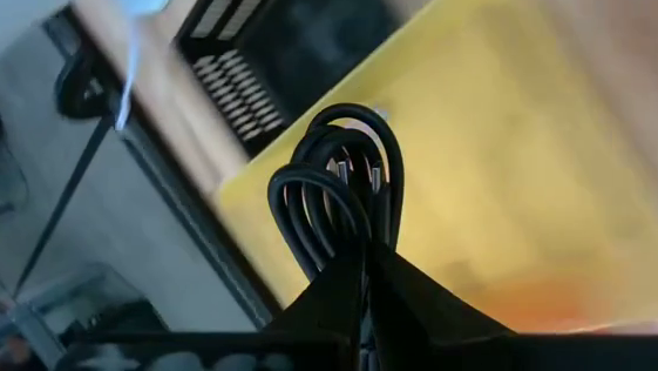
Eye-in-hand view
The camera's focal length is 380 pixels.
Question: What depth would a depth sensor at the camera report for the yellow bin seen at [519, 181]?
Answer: 249 millimetres

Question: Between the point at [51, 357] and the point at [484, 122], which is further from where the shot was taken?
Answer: the point at [51, 357]

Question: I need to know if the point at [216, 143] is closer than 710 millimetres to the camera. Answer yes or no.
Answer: yes

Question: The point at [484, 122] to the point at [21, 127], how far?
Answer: 2989 millimetres

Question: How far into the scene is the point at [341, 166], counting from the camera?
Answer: 119 millimetres

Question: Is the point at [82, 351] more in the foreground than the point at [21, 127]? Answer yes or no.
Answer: yes

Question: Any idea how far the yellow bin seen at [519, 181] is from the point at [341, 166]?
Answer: 178 millimetres

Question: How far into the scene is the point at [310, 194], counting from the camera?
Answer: 111 millimetres

